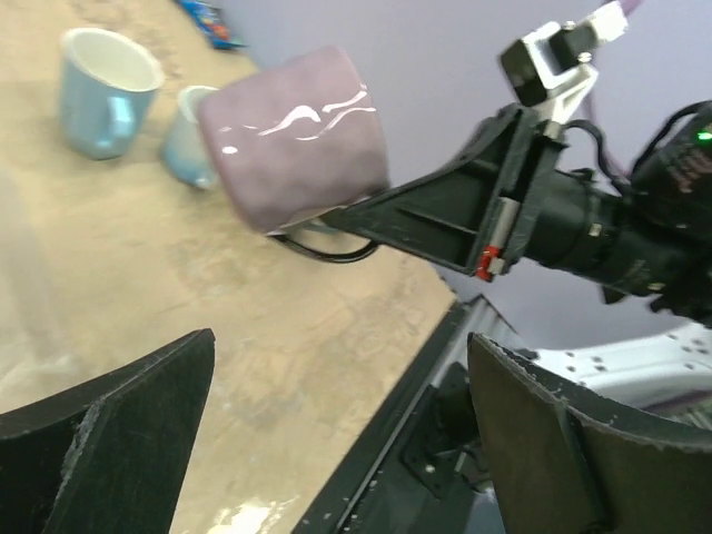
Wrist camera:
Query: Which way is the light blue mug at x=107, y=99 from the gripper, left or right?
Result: Left for the light blue mug at x=107, y=99.
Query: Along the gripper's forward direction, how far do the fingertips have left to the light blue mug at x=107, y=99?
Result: The light blue mug at x=107, y=99 is 30.9 centimetres ahead.
